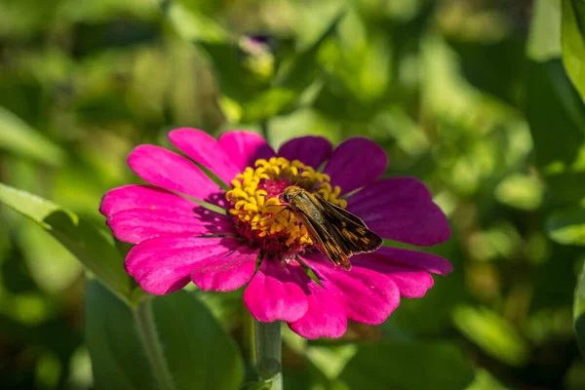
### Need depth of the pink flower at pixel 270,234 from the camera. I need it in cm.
Roughly 19.6cm.

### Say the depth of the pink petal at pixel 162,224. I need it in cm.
Depth: 19.2cm.

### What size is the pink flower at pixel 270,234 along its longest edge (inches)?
It's about 2.7in long.

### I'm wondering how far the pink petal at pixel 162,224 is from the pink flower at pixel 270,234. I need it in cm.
Around 2.1cm, point to point.

